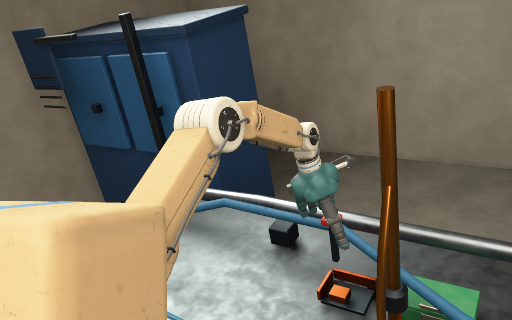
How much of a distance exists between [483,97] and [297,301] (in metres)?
2.615

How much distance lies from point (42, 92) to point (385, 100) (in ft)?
9.877

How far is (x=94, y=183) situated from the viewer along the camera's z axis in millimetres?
3621

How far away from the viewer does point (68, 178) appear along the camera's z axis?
3.411m

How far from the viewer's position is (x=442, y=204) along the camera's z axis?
10.133 ft

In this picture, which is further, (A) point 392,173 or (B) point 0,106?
(B) point 0,106

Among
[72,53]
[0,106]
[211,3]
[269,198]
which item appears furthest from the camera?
[211,3]

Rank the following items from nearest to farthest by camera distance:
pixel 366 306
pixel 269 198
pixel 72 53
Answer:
pixel 366 306 < pixel 269 198 < pixel 72 53

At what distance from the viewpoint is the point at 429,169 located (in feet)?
11.715

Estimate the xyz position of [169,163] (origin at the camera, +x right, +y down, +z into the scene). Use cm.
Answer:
(-13.8, 0.6, 67.1)

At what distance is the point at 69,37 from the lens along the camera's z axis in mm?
2118

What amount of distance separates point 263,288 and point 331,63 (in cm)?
271.3

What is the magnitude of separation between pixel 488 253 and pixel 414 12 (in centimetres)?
249.3

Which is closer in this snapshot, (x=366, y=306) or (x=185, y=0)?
(x=366, y=306)

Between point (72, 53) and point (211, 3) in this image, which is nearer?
point (72, 53)

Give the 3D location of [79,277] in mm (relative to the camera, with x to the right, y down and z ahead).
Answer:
(-100, 66, 237)

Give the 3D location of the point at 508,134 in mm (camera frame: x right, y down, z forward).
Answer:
(1955, -197, 3258)

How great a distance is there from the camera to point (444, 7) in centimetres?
310.3

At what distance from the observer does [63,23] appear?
3249 millimetres

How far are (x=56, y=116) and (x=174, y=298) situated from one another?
2.313 metres

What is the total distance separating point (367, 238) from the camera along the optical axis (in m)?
1.644

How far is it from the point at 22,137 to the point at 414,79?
10.063ft

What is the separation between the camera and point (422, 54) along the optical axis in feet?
10.924
